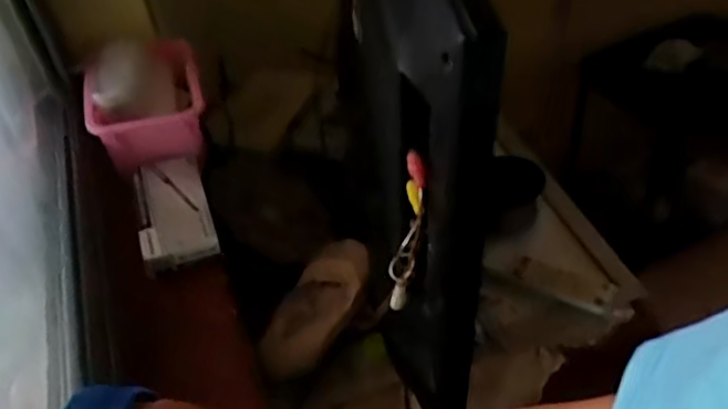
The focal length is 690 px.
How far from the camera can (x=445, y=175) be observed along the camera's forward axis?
1.687 ft

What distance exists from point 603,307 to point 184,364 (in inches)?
19.56

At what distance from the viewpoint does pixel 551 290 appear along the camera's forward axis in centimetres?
84.8

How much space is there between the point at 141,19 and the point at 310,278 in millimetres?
395

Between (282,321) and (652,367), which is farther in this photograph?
(282,321)

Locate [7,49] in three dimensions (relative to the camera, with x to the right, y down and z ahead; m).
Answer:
(-0.386, -0.168, 0.748)

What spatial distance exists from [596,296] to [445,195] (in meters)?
0.386

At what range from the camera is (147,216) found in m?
0.711

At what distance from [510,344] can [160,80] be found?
20.09 inches

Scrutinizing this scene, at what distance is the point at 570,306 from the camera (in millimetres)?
837

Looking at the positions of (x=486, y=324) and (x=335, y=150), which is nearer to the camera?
(x=486, y=324)

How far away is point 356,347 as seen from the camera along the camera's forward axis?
2.626ft

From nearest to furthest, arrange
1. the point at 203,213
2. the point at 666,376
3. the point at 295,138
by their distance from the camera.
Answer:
the point at 666,376 → the point at 203,213 → the point at 295,138

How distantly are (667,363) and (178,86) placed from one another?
2.264 ft

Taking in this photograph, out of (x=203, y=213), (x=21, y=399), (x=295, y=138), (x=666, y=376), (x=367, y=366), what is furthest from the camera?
(x=295, y=138)

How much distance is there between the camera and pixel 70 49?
81.0cm

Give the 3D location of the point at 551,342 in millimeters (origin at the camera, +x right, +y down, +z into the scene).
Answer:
(225, 166, 832)

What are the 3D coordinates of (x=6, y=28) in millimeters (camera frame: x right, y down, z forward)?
(-380, -187, 735)

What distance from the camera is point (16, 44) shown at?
0.743m

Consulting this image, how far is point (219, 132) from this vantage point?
106.9 centimetres

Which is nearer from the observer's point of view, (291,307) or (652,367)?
(652,367)

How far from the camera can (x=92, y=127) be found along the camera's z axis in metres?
0.724

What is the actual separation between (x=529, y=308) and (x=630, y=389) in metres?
0.521
